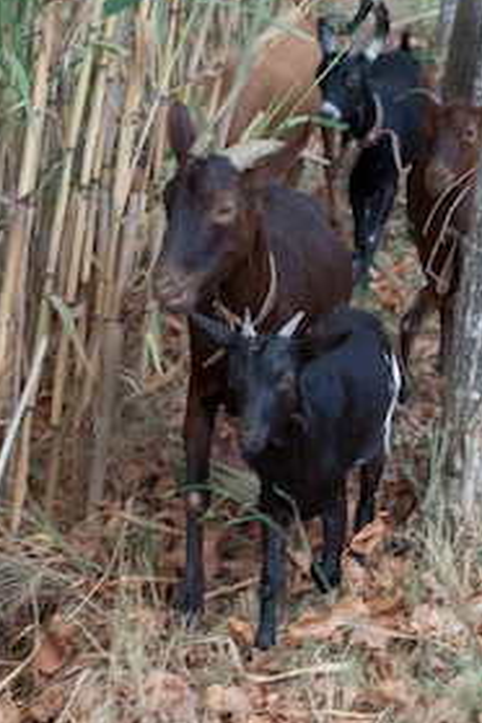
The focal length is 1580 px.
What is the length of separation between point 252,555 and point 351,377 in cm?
52

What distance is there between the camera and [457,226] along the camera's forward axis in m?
4.20

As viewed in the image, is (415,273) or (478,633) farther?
(415,273)

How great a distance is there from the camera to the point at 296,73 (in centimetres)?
538

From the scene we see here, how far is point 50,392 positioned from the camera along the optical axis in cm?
361

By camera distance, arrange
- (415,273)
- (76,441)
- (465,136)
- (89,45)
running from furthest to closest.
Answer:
(415,273)
(465,136)
(76,441)
(89,45)

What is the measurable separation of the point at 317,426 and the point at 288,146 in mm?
549

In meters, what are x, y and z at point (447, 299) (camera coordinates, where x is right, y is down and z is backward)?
(0.55, -0.17, -4.25)

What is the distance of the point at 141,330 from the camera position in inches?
149

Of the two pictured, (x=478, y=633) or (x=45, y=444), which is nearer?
(x=478, y=633)

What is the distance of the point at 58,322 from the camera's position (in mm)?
3473

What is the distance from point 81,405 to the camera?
3.39 meters

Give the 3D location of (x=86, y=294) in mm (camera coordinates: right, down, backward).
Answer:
(-324, -142, -3321)

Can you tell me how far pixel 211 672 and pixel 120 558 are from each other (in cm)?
40

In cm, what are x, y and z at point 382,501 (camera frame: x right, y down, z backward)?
(31, 31, -356)

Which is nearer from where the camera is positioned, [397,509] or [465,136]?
[397,509]

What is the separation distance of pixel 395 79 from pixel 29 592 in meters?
2.60

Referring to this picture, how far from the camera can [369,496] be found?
3.46 m

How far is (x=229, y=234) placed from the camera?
3.09 m

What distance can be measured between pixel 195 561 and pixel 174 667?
0.84ft

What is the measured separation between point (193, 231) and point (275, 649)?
2.66 feet

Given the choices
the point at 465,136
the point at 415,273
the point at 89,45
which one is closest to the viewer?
the point at 89,45

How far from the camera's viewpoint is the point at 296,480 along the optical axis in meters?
3.12
